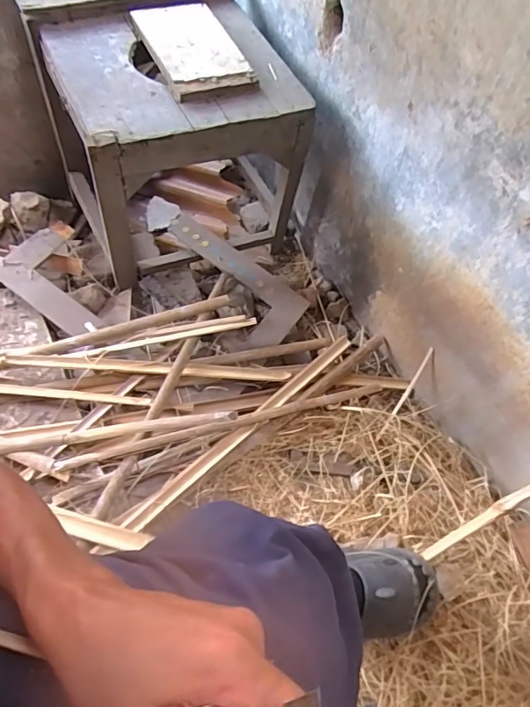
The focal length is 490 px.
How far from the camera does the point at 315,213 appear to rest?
3.844 ft

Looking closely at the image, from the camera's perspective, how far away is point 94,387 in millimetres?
1004

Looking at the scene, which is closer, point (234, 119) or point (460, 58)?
point (460, 58)

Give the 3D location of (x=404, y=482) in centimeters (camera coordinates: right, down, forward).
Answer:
(26.1, 24.1, 92.0)

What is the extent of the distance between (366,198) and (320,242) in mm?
228

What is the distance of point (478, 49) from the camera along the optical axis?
0.64 m

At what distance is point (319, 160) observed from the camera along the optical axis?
1.11 metres

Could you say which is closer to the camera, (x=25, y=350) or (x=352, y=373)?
(x=25, y=350)

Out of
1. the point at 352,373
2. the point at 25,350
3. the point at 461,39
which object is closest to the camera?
the point at 461,39

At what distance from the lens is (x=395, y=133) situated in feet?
2.73

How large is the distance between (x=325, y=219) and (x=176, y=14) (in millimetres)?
507

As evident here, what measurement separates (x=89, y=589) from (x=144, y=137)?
0.73 meters

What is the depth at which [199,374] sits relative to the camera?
100.9cm

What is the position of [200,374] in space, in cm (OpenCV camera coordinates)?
(-13.0, 4.2, 101.0)

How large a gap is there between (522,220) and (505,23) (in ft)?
0.81

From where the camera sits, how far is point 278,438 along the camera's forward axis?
0.99 m

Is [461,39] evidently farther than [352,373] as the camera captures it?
No

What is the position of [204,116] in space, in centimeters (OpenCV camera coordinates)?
(-10.4, -41.0, 84.6)

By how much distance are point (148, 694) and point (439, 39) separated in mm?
814

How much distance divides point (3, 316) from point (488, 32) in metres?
1.02

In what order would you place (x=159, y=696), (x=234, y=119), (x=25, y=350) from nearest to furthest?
(x=159, y=696)
(x=234, y=119)
(x=25, y=350)

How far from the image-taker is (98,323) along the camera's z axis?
1084 millimetres

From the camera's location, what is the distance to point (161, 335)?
1.01 m
